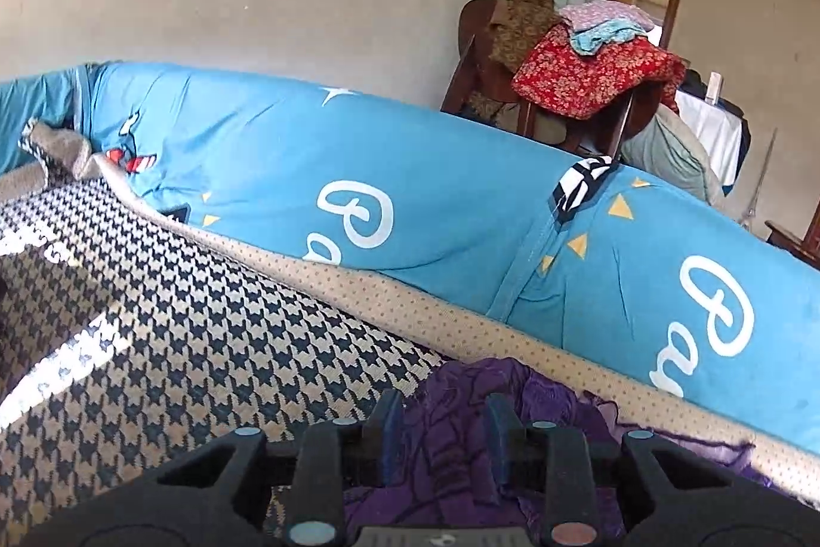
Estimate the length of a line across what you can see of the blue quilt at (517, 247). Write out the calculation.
True span: about 15.0 cm
Opposite edges: (491, 317), (554, 149)
Span in the image = sqrt((554 - 491)^2 + (317 - 149)^2) = 179 px
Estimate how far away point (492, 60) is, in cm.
115.4
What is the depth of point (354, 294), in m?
0.376
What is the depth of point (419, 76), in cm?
129.1
